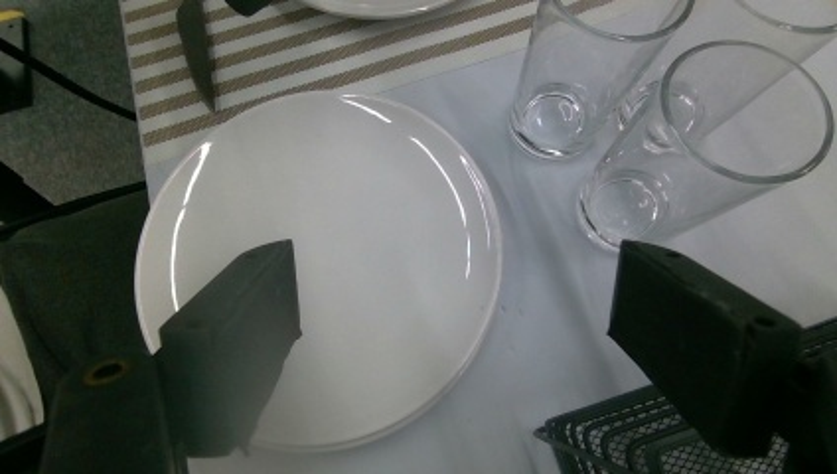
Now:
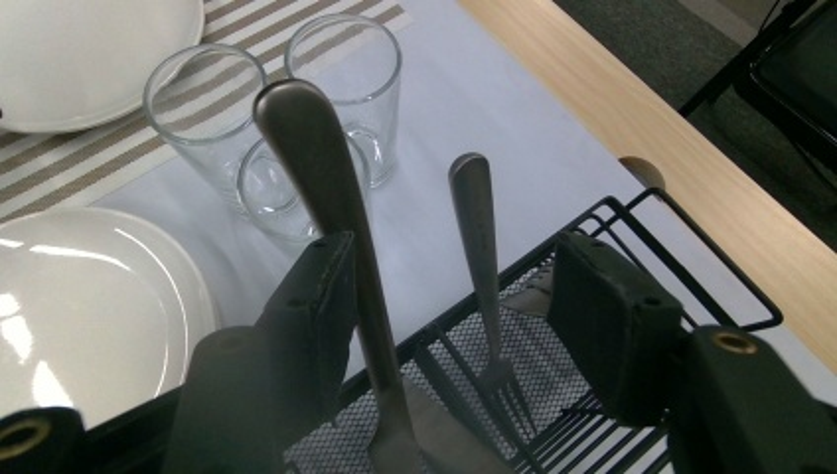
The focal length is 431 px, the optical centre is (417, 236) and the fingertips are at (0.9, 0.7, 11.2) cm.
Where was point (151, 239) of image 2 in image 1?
[440, 146]
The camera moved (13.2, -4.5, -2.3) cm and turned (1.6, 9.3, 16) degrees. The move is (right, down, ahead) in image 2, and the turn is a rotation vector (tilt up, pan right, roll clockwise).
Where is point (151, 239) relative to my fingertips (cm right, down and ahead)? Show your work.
Same point in image 1: (440, 146)
Lens distortion: small
With the camera's turn undone = (440, 146) rotated by (-1.6, -9.3, -16) degrees = (347, 164)
Parallax in x = 347 − 151 = 196 px
Pixels from centre = 347 − 417 = -70 px
Depth = (focal length × move right − pixels from centre × move ahead) ÷ parallax = (431 × 13.2 − (-70) × (-2.3)) ÷ 196 = (5689.2 − 161) ÷ 196 = 5528.2 ÷ 196 = 28.2 cm
Right of the camera ≈ -17.6 cm
Down from the camera ≈ 0.3 cm
From the fingertips = (right, down, depth) − fingertips = (-17.6, 0.3, 28.2) − (0.9, 0.7, 11.2) = (-18.5, -0.4, 17.0) cm
Between the fingers? no
